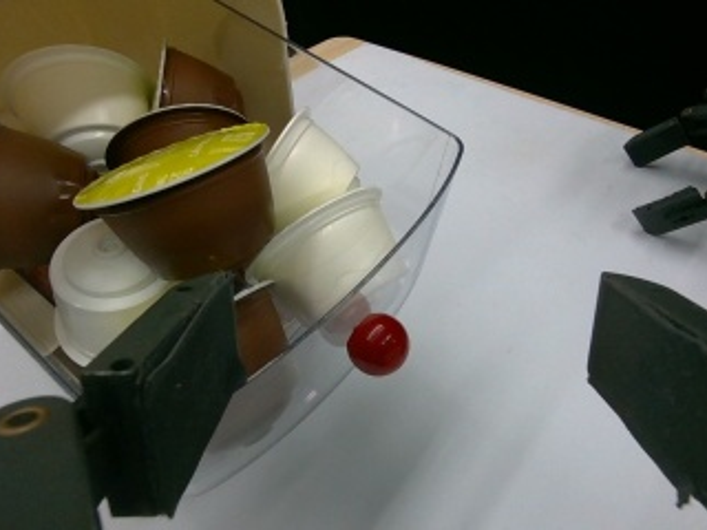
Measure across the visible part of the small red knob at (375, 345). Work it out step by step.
Real size ~ 1.7 cm
Edge pixels: (347, 345), (407, 345)
Size in the image = 407 - 347 = 60 px
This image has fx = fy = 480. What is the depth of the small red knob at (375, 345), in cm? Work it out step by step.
Distance from the camera = focal length * real size / size in the image = 480 * 1.7 / 60 = 13.6 cm
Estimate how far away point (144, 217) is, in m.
0.12
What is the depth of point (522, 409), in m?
0.25
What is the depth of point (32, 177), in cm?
14.3
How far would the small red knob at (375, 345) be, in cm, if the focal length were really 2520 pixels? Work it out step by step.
Distance from the camera = focal length * real size / size in the image = 2520 * 1.7 / 60 = 71.4 cm
